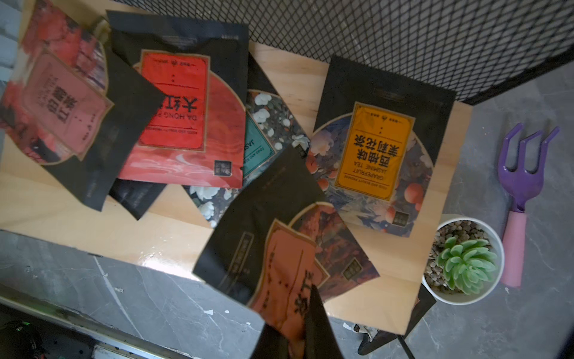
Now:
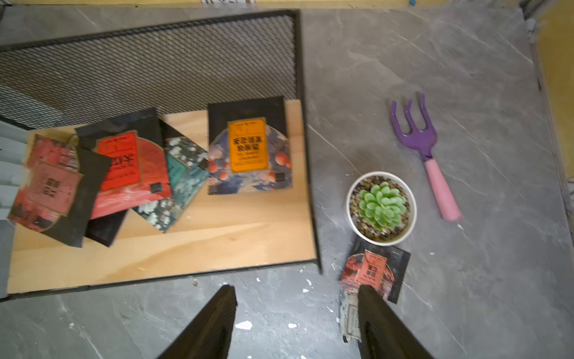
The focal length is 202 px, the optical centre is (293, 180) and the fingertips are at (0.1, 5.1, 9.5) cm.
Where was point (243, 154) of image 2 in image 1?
[362, 166]
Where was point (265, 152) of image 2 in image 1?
[394, 175]
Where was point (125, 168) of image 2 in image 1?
[183, 119]
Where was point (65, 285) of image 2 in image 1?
[72, 245]
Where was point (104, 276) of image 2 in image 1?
[124, 253]
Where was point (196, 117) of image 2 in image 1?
[305, 70]
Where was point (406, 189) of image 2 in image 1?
[498, 249]
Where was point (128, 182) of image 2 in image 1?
[183, 144]
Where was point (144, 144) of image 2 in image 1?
[218, 87]
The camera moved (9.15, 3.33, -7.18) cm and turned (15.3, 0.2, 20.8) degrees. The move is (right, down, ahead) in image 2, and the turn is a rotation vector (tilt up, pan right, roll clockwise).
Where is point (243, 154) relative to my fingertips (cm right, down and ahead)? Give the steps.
In image 1: (362, 166)
Lens distortion: small
Corrected for the turn = (362, 166) rotated by (-15.3, -0.2, -20.8) degrees = (362, 195)
Parallax in x = 362 − 243 = 119 px
Pixels from centre = 362 − 293 = 69 px
Depth = (focal length × move right − pixels from centre × move ahead) ÷ parallax = (202 × 9.15 − 69 × (-7.18)) ÷ 119 = (1848.3 − (-495.42)) ÷ 119 = 2343.72 ÷ 119 = 19.7 cm
Right of the camera ≈ -4.9 cm
Down from the camera ≈ -2.3 cm
From the fingertips = (right, down, depth) − fingertips = (-4.9, -2.3, 19.7) − (0.1, 5.1, 9.5) = (-5.0, -7.4, 10.2) cm
Between the fingers? no
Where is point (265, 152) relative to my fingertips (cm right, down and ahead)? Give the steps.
In image 1: (394, 175)
Lens distortion: small
Corrected for the turn = (394, 175) rotated by (-15.3, -0.2, -20.8) degrees = (395, 192)
Parallax in x = 395 − 265 = 130 px
Pixels from centre = 395 − 293 = 102 px
Depth = (focal length × move right − pixels from centre × move ahead) ÷ parallax = (202 × 9.15 − 102 × (-7.18)) ÷ 130 = (1848.3 − (-732.36)) ÷ 130 = 2580.66 ÷ 130 = 19.9 cm
Right of the camera ≈ -2.8 cm
Down from the camera ≈ -2.6 cm
From the fingertips = (right, down, depth) − fingertips = (-2.8, -2.6, 19.9) − (0.1, 5.1, 9.5) = (-2.9, -7.7, 10.4) cm
Between the fingers? no
